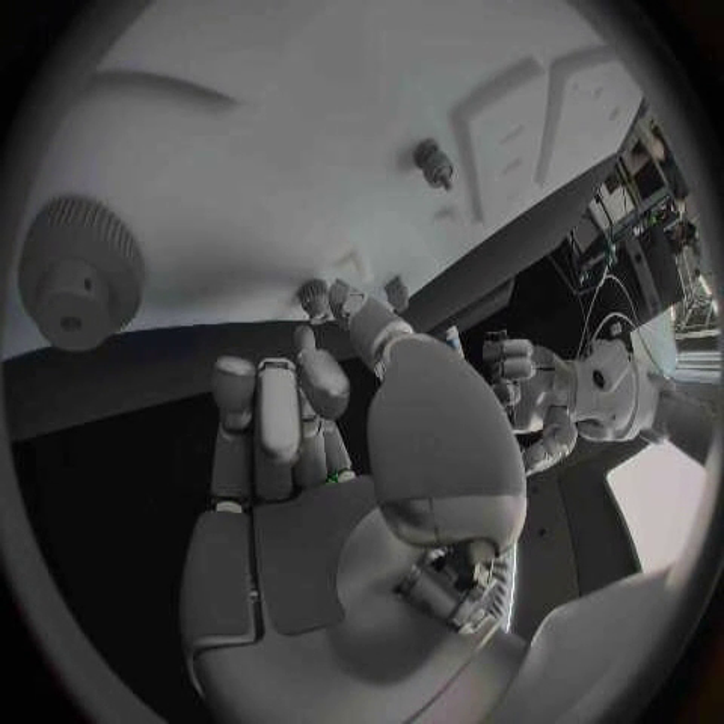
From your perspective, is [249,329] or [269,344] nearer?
[249,329]

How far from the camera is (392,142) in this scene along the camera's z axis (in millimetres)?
65

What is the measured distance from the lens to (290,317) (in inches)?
6.45

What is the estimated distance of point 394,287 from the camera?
190mm

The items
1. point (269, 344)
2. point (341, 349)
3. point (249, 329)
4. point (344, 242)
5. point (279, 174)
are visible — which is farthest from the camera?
point (341, 349)

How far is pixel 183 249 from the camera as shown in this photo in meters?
0.062

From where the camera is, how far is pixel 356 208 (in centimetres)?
9.4

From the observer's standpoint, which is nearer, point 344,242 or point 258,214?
point 258,214

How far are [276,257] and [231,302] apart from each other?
39mm

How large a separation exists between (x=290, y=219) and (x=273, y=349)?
0.158 meters

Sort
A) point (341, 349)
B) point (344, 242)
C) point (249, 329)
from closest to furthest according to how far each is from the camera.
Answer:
point (344, 242)
point (249, 329)
point (341, 349)

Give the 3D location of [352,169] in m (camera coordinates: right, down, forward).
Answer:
(-0.002, -0.066, 0.072)

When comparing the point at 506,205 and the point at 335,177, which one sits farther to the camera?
the point at 506,205

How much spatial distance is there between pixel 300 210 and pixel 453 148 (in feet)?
0.265

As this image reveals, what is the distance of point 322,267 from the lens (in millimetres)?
127

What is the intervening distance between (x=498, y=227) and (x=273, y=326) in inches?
9.54

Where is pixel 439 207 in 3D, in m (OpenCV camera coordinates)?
(0.057, -0.084, 0.116)

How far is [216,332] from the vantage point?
0.136 metres

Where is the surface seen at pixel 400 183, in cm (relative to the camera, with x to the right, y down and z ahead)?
(2.3, -7.4, 8.8)

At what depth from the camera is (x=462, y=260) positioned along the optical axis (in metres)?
0.225

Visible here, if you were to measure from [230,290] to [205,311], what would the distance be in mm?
21

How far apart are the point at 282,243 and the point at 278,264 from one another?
0.047 feet

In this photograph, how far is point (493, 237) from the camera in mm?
194
